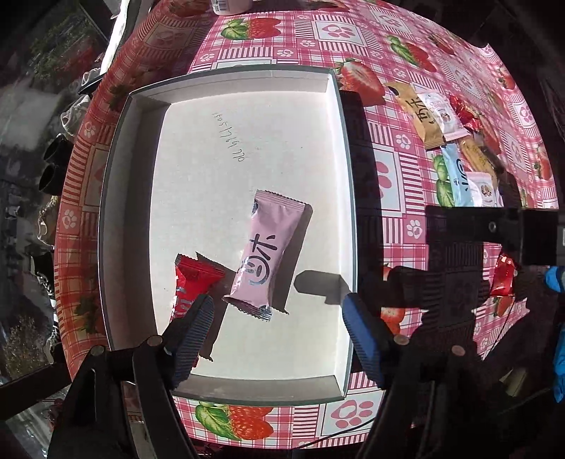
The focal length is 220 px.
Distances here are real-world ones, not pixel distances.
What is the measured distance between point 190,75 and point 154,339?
0.650 ft

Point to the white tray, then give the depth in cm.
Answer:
[124,198], 16.2 cm

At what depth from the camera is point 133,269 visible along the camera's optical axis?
15.8 cm

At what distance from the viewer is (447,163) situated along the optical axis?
0.173 m

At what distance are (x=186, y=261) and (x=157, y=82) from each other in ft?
0.546

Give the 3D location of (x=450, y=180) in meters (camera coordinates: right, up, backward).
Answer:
(0.186, 0.065, -0.174)

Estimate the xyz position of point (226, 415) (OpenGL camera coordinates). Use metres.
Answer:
(-0.051, -0.175, -0.161)

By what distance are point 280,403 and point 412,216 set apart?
0.194m

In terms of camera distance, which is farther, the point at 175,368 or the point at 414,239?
the point at 414,239

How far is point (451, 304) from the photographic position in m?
0.166

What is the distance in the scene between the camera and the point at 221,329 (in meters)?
0.158

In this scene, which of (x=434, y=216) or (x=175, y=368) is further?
(x=434, y=216)

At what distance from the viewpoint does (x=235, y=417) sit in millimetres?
161

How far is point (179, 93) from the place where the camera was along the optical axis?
15.5 cm

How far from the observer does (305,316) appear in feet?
0.528

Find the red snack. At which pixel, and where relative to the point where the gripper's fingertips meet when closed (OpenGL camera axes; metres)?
(192, 282), offset (-0.064, 0.003, -0.022)

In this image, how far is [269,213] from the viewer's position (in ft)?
0.513

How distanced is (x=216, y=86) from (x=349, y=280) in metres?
0.198
